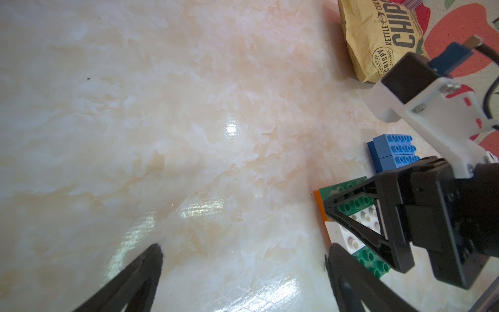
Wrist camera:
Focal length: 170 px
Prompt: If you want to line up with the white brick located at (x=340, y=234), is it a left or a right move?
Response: right

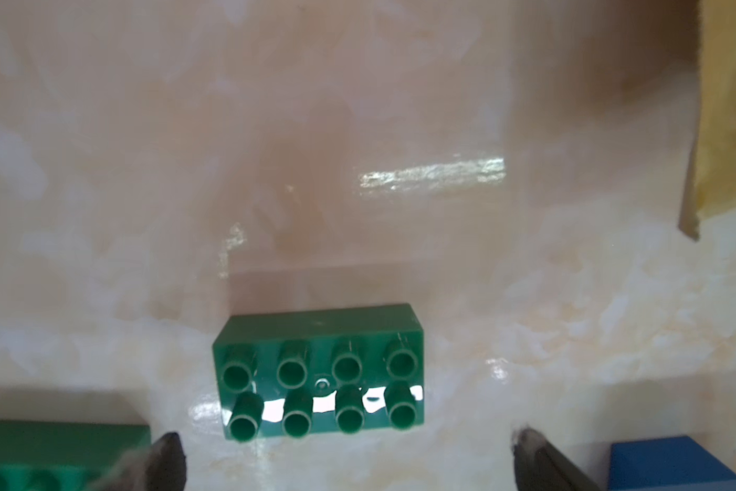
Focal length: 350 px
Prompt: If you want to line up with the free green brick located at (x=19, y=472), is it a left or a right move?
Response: left

